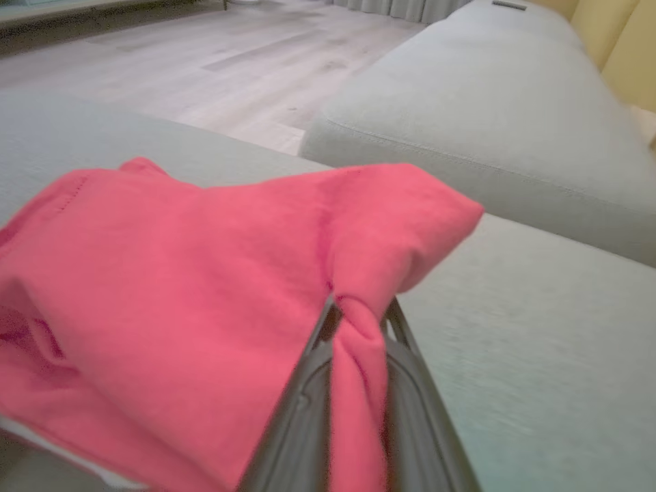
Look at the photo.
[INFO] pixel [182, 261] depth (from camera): 0.120 m
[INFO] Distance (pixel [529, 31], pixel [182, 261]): 1.371 m
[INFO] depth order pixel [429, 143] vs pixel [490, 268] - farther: pixel [429, 143]
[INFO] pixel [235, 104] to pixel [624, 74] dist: 1.267 m
